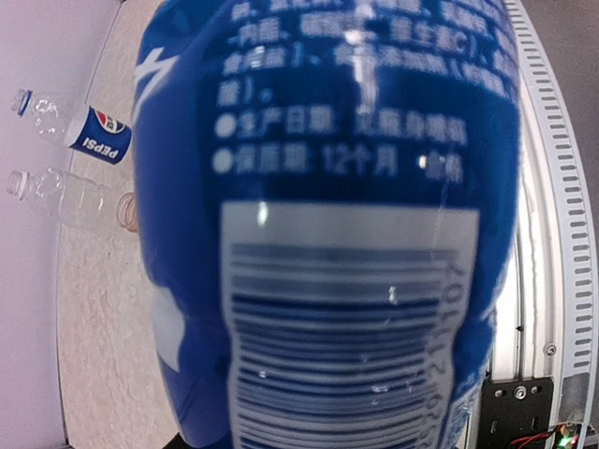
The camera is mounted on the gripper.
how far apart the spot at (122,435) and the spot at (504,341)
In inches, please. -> Between the spot at (122,435) and the spot at (504,341), the distance is 21.5 inches.
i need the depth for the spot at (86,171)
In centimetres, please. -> Measured from the camera, the spot at (86,171) is 54.4 centimetres away.
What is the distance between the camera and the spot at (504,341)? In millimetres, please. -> The camera sees the spot at (504,341) at a depth of 243 millimetres.
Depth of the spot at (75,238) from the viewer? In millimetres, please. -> The spot at (75,238) is at a depth of 524 millimetres.
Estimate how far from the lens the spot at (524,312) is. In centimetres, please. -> Along the camera's viewing axis, the spot at (524,312) is 24.0 centimetres out.
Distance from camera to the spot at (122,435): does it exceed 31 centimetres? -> yep
